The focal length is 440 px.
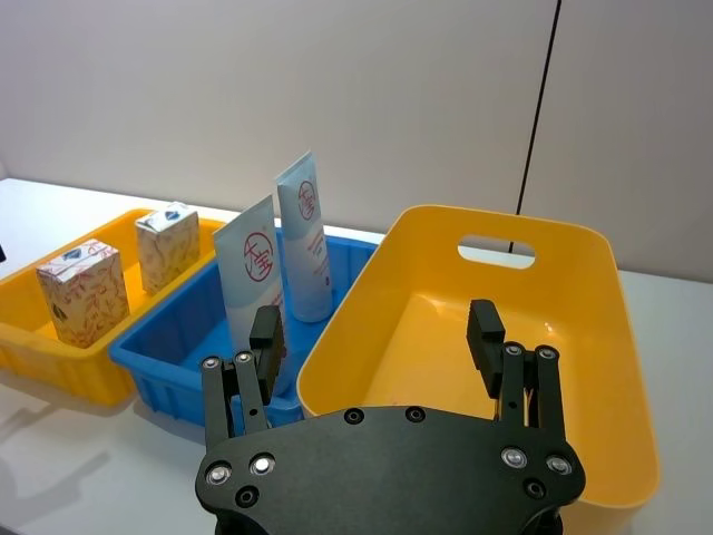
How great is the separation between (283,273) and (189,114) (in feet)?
1.084

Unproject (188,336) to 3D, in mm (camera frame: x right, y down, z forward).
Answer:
(-165, 69, 426)

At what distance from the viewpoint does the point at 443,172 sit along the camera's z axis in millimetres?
586

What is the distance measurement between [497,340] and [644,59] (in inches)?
17.92

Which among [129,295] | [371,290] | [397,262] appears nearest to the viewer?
[371,290]

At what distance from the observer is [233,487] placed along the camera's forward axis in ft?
0.344

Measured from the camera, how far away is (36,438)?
0.358 m

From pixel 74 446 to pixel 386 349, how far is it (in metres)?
0.279

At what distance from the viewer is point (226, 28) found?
57.3cm

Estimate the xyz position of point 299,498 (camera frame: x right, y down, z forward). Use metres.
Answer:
(-0.014, 0.055, 0.102)

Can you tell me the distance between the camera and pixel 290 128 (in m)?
0.621

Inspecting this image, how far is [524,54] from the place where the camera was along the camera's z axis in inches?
19.20

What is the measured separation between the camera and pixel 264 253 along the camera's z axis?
0.326 meters

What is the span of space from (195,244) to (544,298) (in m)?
0.388

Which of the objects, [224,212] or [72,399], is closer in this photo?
[72,399]

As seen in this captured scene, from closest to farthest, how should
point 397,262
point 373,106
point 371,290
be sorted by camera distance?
point 371,290 < point 397,262 < point 373,106

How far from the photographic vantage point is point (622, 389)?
10.74 inches

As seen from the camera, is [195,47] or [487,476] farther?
[195,47]

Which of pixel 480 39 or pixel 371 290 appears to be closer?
pixel 371 290

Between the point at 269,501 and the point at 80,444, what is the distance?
13.34 inches

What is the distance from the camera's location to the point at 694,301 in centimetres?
51.0

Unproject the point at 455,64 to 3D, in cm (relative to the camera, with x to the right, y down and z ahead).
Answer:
(11.4, -23.8, 51.4)

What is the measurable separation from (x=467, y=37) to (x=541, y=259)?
0.270 meters
